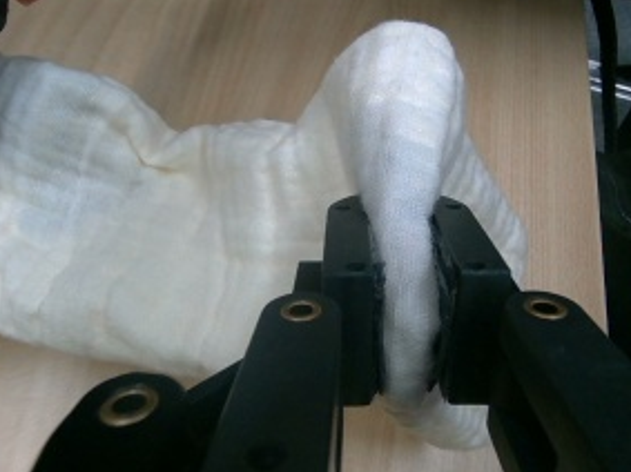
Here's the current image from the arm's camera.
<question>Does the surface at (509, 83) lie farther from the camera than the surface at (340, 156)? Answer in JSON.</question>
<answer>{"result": true}</answer>
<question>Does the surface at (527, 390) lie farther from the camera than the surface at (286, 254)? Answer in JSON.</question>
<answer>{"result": false}</answer>
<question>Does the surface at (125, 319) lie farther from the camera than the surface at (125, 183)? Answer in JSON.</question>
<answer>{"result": false}</answer>
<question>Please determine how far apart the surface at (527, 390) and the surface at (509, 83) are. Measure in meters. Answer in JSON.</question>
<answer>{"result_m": 0.207}</answer>
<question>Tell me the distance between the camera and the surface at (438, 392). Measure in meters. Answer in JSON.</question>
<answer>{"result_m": 0.093}</answer>
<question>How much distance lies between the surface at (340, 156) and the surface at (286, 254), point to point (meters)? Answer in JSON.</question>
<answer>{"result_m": 0.030}</answer>
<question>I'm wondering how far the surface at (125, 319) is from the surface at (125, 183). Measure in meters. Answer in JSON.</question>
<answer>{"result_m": 0.044}</answer>
